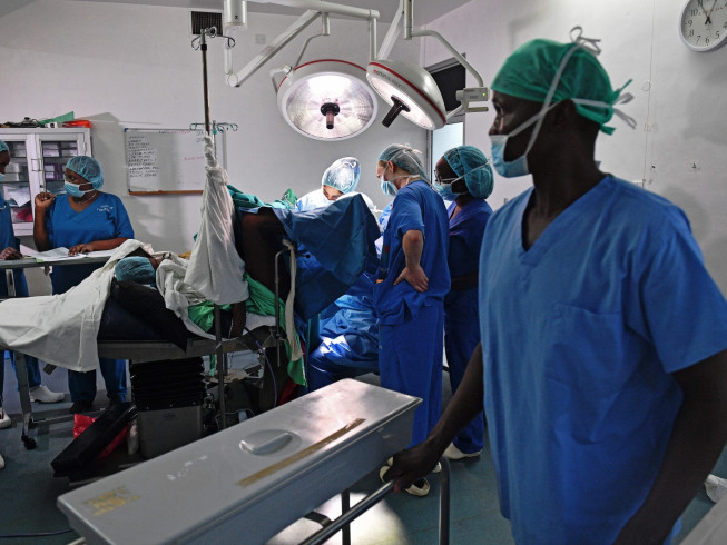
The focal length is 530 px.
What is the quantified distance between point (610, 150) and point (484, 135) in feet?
4.32

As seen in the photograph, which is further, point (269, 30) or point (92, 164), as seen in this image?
point (269, 30)

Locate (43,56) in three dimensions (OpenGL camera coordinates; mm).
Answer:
(-2683, 1817, -4403)

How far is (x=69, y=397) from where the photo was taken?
343cm

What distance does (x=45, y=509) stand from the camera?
216cm

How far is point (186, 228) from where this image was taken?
4.92m

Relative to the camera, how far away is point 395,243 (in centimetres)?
222

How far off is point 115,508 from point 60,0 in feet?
16.4

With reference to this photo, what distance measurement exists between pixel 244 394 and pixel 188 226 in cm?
277

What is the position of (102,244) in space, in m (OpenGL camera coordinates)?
(-1.55, 0.17, -3.13)

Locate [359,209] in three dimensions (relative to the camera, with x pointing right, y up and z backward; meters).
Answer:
(-0.02, 0.26, -2.20)

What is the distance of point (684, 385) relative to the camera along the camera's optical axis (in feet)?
2.31

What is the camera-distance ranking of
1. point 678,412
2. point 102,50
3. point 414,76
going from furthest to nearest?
point 102,50, point 414,76, point 678,412

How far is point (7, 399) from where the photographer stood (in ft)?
11.0

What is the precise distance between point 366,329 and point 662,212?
224cm

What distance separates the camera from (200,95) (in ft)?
15.9

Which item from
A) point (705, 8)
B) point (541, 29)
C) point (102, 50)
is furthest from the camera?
point (102, 50)

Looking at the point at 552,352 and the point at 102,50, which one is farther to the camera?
the point at 102,50

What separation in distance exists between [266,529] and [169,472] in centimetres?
18

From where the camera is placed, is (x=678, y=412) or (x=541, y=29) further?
(x=541, y=29)

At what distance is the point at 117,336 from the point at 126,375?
5.21 feet

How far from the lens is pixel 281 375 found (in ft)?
8.05

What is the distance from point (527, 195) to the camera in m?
0.95
